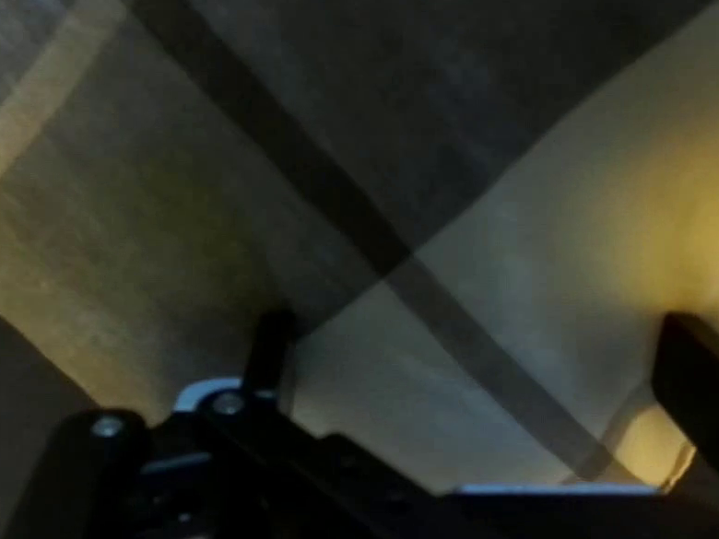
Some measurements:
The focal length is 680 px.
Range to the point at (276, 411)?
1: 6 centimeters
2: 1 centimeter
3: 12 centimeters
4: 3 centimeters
3: 12 centimeters
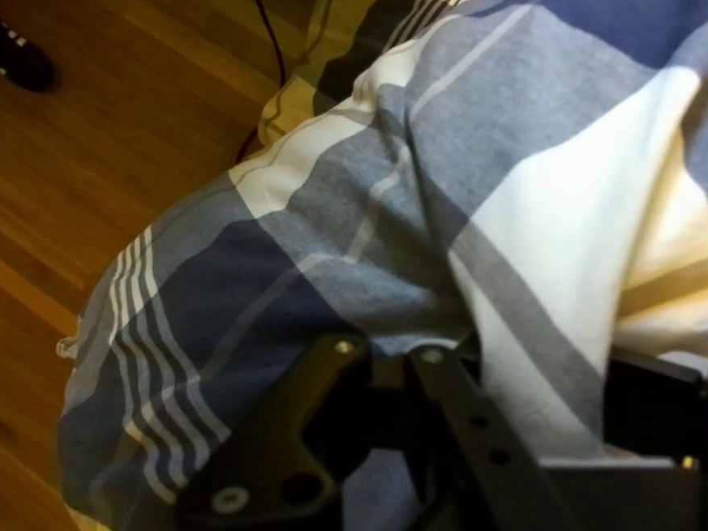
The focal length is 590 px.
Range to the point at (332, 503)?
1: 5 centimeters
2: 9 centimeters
2: 9 centimeters
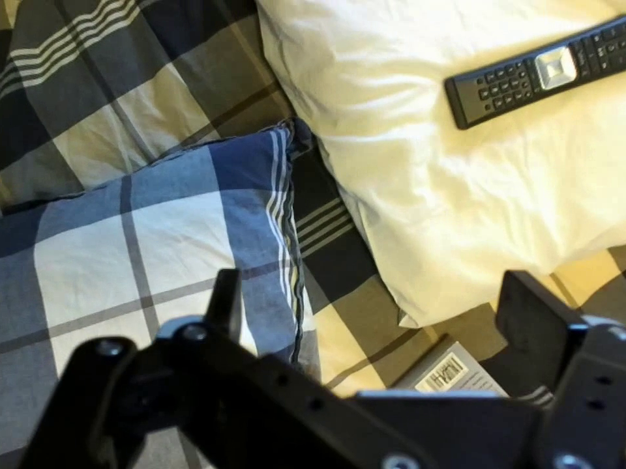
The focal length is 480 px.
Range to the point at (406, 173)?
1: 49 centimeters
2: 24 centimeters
1: 49 centimeters
